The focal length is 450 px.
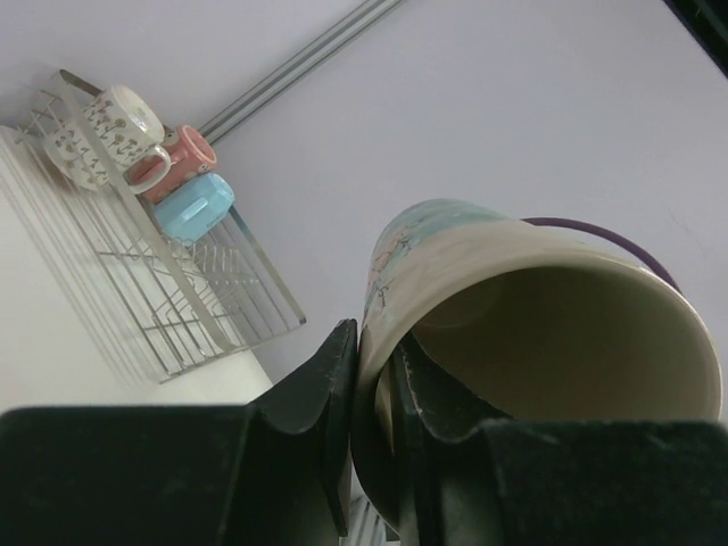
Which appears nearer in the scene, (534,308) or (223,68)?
(534,308)

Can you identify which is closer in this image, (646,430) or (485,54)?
(646,430)

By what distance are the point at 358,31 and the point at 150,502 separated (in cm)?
92.2

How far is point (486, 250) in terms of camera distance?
10.8 centimetres

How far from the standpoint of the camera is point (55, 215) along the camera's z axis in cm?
53.3

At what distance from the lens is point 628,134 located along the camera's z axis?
2.481 feet

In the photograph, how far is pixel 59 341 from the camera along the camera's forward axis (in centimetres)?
42.6

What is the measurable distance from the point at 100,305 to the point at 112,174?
0.151 metres

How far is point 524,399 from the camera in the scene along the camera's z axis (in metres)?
0.162

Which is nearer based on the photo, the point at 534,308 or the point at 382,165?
the point at 534,308

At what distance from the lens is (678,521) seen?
2.9 cm

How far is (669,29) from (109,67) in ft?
2.917

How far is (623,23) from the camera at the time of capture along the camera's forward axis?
763mm

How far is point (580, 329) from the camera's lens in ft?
0.499

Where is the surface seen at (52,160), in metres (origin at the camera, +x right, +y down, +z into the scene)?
(-0.398, -0.142, 0.551)

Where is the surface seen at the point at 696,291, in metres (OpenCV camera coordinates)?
(0.549, 0.030, 0.738)

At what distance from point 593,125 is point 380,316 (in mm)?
801

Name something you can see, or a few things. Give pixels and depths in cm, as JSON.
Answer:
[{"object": "mug", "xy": [546, 330], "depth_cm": 16.8}]
